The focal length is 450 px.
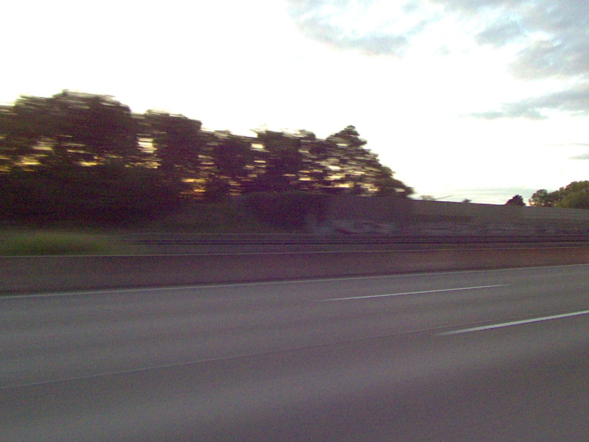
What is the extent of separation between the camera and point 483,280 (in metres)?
14.3

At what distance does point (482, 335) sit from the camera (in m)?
6.59

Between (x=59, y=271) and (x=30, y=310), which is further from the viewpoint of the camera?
(x=59, y=271)

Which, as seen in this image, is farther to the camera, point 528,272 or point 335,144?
point 335,144

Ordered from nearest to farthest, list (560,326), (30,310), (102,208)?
1. (560,326)
2. (30,310)
3. (102,208)

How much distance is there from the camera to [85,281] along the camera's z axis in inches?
449

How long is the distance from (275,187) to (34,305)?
4009 cm

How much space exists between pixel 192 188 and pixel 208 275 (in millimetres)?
32754

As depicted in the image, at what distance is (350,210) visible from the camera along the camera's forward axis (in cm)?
4363

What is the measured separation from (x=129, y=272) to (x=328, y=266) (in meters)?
6.43

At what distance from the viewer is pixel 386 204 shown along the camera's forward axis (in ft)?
151

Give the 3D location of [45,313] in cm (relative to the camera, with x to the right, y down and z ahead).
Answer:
(-440, 157, 805)

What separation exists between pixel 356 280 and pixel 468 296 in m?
4.14

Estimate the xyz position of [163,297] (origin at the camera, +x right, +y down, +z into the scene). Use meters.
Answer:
(-2.95, 1.65, 10.18)

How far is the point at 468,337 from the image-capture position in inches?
254

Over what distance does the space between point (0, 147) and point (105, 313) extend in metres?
31.8

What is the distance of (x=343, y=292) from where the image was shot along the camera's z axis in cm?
1117

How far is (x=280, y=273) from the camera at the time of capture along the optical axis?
1420cm

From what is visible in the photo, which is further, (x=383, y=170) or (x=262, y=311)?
(x=383, y=170)

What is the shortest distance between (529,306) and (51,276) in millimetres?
11019

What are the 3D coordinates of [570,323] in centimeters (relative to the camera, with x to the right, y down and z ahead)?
(475, 170, 763)

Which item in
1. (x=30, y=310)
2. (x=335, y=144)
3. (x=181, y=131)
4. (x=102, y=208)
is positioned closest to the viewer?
(x=30, y=310)

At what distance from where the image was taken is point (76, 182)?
119 feet
